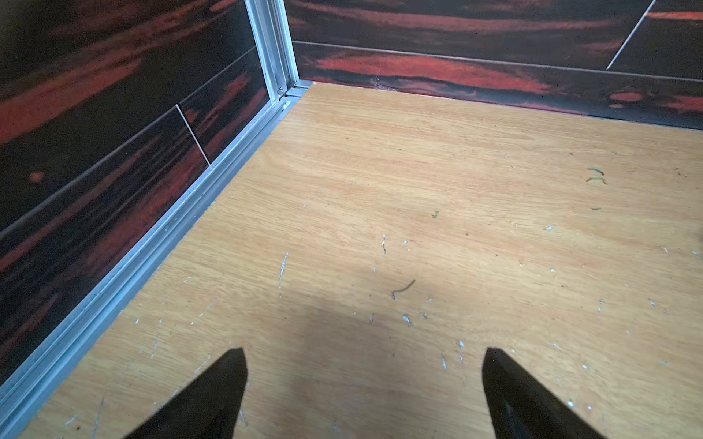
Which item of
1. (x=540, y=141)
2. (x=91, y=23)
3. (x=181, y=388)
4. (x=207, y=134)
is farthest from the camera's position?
(x=207, y=134)

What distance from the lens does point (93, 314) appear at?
0.659ft

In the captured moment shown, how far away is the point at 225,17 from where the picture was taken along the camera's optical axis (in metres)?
0.32

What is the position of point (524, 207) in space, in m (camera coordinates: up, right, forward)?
(0.013, 0.155, 0.234)

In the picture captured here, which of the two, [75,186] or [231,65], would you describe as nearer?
[75,186]

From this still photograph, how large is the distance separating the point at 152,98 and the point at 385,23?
0.29m

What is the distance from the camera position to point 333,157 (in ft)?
0.94

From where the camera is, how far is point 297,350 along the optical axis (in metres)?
0.16

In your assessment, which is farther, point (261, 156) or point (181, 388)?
point (261, 156)

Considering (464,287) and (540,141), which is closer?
(464,287)

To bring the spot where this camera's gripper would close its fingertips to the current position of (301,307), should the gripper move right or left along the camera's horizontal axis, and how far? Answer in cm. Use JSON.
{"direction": "left", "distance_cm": 4.4}

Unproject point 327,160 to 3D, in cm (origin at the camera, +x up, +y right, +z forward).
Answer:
(6.6, -3.8, 28.2)

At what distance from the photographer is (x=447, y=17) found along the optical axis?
1.006ft

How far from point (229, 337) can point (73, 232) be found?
0.18 meters

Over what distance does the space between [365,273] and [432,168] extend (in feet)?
0.46

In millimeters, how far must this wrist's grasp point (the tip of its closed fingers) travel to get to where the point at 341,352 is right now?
75

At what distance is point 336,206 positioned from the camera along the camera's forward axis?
9.44 inches

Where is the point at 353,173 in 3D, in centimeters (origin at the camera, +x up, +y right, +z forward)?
(5.0, -0.8, 26.9)

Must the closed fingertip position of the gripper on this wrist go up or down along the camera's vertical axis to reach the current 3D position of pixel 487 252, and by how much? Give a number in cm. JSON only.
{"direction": "up", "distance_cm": 2.7}

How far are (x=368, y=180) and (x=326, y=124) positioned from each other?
0.389 ft

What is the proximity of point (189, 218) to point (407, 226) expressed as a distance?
219 mm

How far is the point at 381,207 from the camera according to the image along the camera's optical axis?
9.38 inches

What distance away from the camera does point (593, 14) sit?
0.27 meters

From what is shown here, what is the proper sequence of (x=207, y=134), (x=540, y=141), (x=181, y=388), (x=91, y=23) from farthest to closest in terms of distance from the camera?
(x=207, y=134)
(x=540, y=141)
(x=91, y=23)
(x=181, y=388)

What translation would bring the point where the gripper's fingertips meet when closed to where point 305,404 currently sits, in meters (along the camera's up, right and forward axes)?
(-0.051, -0.033, 0.051)

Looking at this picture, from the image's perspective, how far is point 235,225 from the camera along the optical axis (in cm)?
22.9

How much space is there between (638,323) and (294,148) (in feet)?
1.10
